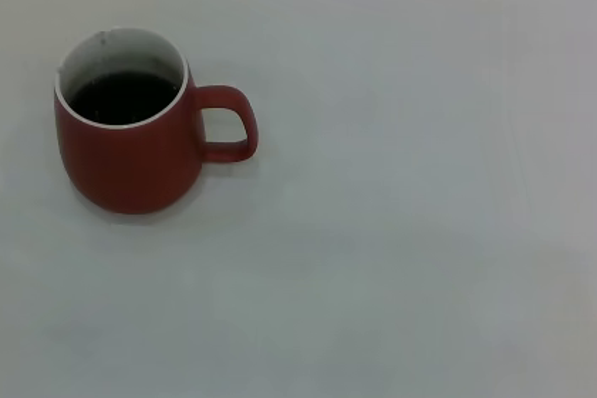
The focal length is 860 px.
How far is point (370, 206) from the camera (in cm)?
58.5
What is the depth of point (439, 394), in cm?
51.6
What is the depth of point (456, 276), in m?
0.56
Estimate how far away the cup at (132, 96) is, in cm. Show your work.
True size ≈ 11.2 cm
Endpoints: (96, 35), (188, 188)
Size in pixels = √((188 - 96)² + (188 - 35)²) = 179 px
Distance from the camera = focal length · true size / size in pixels = 860 · 11.2 / 179 = 53.8 cm
